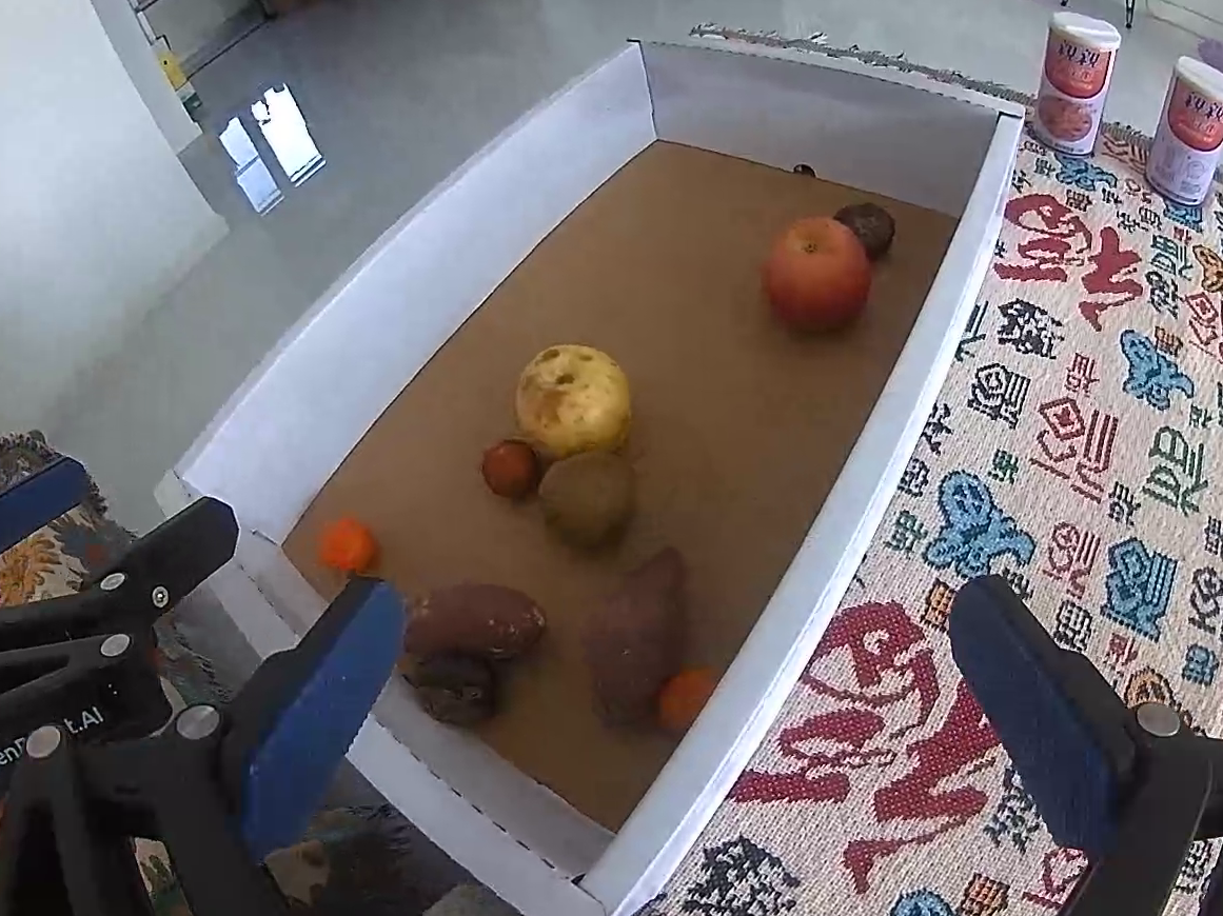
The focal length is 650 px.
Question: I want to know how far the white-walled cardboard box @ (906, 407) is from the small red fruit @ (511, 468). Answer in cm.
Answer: About 20 cm.

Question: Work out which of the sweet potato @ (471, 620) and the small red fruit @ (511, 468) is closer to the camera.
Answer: The sweet potato.

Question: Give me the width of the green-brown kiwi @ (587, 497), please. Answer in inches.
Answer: About 2 in.

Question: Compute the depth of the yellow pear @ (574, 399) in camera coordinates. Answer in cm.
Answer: About 32 cm.

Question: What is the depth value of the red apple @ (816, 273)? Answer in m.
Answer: About 0.36 m.

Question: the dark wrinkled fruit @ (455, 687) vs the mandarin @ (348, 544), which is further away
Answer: The mandarin.

